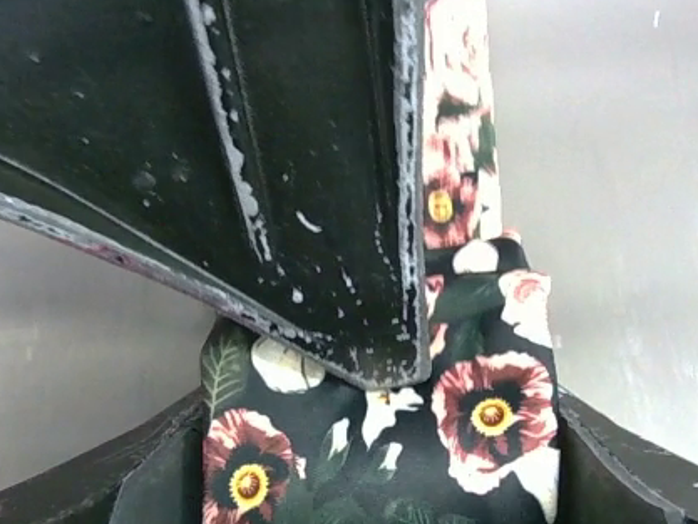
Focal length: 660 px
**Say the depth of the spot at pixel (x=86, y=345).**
0.155 m.

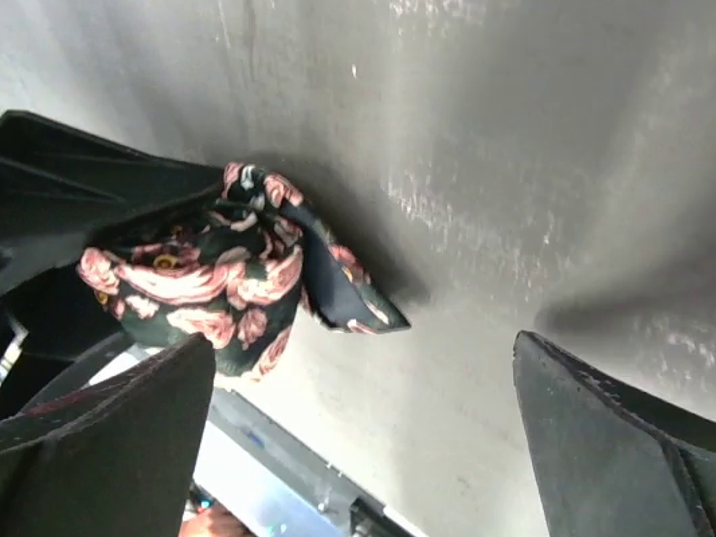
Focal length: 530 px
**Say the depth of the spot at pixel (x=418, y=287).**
0.175 m.

